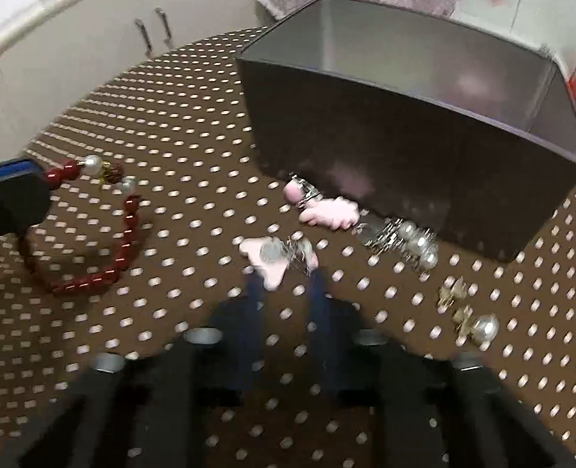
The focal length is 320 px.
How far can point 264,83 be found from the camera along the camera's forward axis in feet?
0.372

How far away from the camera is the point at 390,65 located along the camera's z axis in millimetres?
166

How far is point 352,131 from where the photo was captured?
11.2cm

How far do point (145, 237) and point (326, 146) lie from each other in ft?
0.320

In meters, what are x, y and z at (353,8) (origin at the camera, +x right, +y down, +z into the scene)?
(0.038, -0.126, 0.145)

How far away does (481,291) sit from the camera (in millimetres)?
121

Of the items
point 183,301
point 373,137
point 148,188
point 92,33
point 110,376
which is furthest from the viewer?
point 92,33

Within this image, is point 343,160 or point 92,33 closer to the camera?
point 343,160

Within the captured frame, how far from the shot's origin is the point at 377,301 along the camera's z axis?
0.125 metres

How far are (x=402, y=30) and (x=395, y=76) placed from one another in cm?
3.3

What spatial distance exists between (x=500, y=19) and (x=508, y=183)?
1.561 metres

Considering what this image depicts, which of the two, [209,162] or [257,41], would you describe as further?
[209,162]

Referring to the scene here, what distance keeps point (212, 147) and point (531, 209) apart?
167 mm

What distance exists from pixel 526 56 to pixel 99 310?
25.1 centimetres

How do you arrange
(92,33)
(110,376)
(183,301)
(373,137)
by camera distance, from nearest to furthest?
(110,376) < (373,137) < (183,301) < (92,33)

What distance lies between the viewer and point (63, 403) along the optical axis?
0.051 metres

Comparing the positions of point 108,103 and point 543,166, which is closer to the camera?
point 543,166

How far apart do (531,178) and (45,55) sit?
75.5cm

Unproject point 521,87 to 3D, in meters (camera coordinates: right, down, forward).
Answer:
(0.133, -0.077, 0.129)

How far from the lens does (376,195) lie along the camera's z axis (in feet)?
0.438

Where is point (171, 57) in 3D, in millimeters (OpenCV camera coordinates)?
(-112, -166, 255)

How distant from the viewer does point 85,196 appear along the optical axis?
168 mm

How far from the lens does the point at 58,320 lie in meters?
0.125
